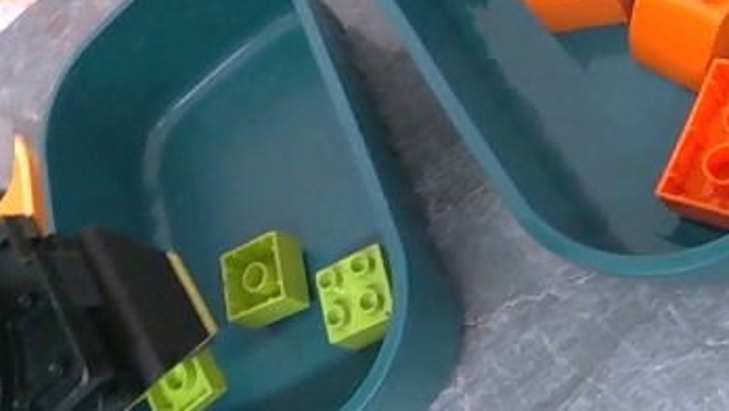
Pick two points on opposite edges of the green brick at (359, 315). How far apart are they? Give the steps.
True span ≈ 3.7 cm
Endpoints: (348, 257), (366, 347)
Span in the image = sqrt((366 - 348)^2 + (347 - 257)^2) = 92 px
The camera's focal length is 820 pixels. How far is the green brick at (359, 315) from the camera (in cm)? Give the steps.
Distance = focal length * true span / span in the image = 820 * 3.7 / 92 = 33.0 cm
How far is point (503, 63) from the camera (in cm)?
33.3
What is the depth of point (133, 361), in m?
0.249
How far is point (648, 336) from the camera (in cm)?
27.5
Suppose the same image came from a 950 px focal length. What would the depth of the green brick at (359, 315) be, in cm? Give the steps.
Distance = focal length * true span / span in the image = 950 * 3.7 / 92 = 38.2 cm
